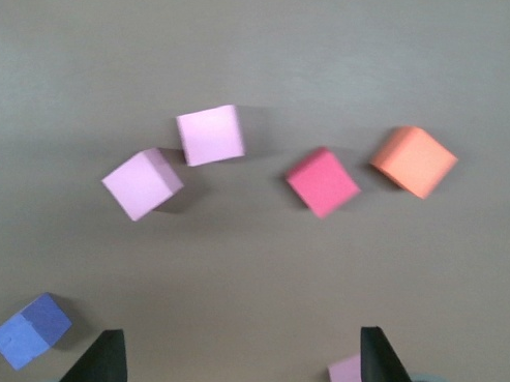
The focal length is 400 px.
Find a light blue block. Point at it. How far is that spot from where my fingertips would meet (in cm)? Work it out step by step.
Where the fingertips would meet: at (244, 331), depth ~ 16.4 cm
Light blue block: at (27, 334), depth ~ 50.4 cm
Ahead = object depth - fingertip depth = 50.4 - 16.4 = 34.0 cm
Right of the fingertips ~ -29.9 cm
Down from the fingertips ~ 13.0 cm
Total distance = sqrt(ahead**2 + right**2 + down**2) = sqrt(34.0**2 + (-29.9)**2 + 13.0**2) = 47.1 cm
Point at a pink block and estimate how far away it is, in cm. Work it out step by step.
Position in the image: (145, 181)
Opposite edges: (118, 201), (168, 164)
Span in the image = sqrt((168 - 118)**2 + (201 - 164)**2) = 62 px
True span ~ 7.4 cm
Distance from the camera = focal length * true span / span in the image = 400 * 7.4 / 62 = 47.7 cm
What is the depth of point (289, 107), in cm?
51.0
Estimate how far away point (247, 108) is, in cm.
51.0
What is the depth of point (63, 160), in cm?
52.3
